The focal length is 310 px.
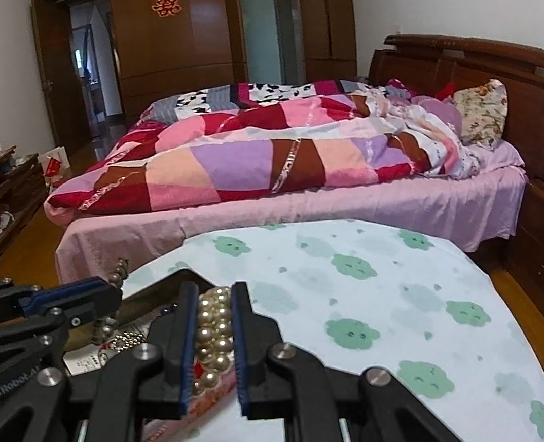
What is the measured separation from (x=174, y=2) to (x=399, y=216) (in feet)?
9.671

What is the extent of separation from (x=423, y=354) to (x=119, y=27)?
3.435 meters

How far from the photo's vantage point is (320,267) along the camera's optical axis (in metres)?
0.438

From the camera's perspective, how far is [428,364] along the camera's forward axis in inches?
11.27

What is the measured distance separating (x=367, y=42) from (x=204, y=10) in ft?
5.703

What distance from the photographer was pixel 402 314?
35.4cm

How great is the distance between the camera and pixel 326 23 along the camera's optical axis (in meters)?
2.834

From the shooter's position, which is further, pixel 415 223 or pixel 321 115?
pixel 321 115

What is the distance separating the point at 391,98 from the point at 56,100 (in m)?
3.287

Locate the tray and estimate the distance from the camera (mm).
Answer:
(149, 303), 347 mm

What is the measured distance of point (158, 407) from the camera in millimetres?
62

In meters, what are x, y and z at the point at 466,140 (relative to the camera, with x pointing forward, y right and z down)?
(1.245, 0.958, -0.366)

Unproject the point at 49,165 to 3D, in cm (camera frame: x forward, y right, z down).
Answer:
(231.1, -203.3, -52.0)

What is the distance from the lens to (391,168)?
1.042 metres

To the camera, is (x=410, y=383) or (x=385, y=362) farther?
(x=385, y=362)

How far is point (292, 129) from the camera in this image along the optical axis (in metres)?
1.142

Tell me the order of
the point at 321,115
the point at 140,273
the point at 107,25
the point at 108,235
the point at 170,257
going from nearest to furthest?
the point at 140,273, the point at 170,257, the point at 108,235, the point at 321,115, the point at 107,25

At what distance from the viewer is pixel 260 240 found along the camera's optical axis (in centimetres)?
49.4
